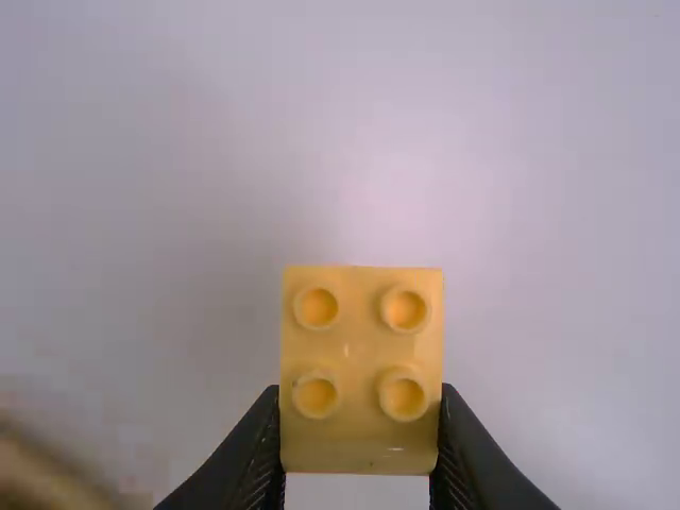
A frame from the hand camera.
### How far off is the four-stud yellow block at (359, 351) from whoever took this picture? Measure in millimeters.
Roughly 81mm.

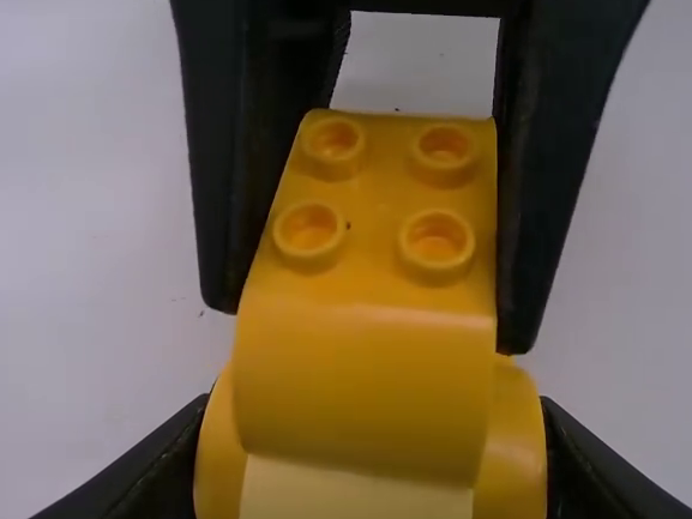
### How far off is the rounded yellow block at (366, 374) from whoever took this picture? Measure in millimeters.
Roughly 59mm.

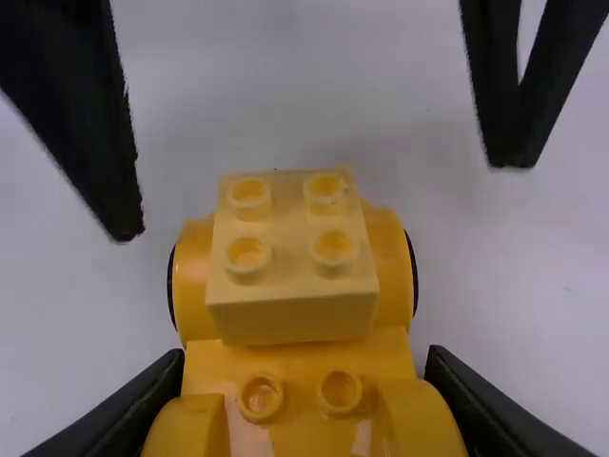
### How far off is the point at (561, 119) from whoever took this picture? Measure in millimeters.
Roughly 157mm.

